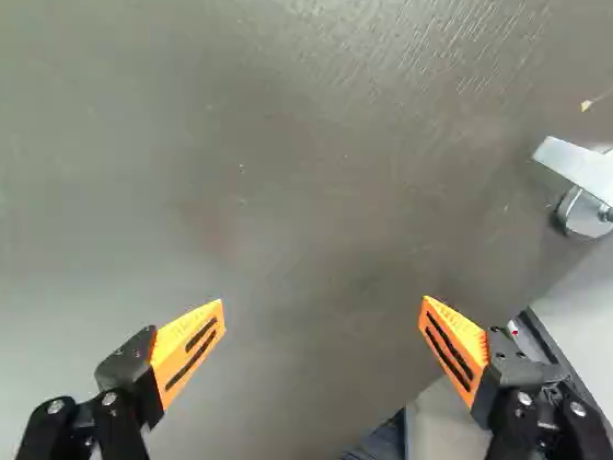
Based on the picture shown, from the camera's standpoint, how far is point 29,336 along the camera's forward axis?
185 mm

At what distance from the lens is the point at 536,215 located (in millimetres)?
201

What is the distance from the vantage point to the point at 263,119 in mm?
139

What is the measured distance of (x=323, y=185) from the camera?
16.3 cm

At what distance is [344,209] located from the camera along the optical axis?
0.569ft

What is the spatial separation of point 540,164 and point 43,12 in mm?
283

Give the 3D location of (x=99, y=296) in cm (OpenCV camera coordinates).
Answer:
(-14.0, 4.5, 17.8)

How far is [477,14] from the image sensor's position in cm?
12.9

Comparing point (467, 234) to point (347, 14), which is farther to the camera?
point (467, 234)

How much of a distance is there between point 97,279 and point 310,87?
0.580 feet

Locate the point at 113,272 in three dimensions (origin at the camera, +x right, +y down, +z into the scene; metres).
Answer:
(-0.125, 0.028, 0.171)

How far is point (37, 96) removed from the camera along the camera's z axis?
120 millimetres

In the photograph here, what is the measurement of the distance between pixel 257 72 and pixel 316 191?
6.8 cm

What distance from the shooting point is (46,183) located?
139 millimetres

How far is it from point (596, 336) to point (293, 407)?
0.672m

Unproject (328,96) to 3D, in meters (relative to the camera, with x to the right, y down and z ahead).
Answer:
(0.012, -0.069, 0.138)

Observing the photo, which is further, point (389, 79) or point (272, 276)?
point (272, 276)

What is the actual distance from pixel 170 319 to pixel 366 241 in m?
0.159

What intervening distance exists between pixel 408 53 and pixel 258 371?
0.276 m

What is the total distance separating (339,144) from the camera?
0.151 meters

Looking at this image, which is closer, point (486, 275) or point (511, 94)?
point (511, 94)
